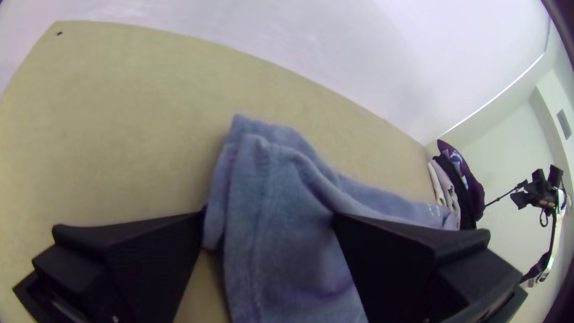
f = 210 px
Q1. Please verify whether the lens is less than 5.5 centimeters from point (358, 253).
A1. Nope

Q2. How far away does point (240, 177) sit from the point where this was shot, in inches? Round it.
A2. 4

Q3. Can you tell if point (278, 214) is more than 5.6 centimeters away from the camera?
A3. Yep

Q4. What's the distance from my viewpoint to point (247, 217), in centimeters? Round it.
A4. 10

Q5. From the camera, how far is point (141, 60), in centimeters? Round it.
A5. 12

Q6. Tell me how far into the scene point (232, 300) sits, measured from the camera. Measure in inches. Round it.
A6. 3

